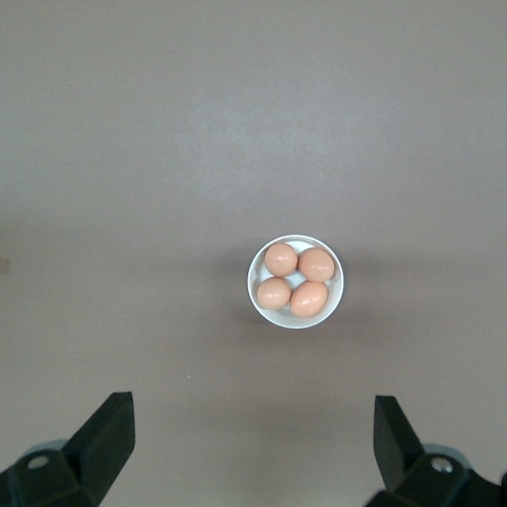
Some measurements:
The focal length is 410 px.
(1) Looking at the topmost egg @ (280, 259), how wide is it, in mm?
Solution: It measures about 41mm.
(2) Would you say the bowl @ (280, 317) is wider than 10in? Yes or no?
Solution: no
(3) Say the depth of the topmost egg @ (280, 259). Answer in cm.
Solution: The topmost egg @ (280, 259) sits about 50.0cm away.
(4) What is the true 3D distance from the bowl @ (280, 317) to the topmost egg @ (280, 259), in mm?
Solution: My estimate is 80mm.
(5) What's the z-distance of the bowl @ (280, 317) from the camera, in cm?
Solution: The depth is 52.9cm.
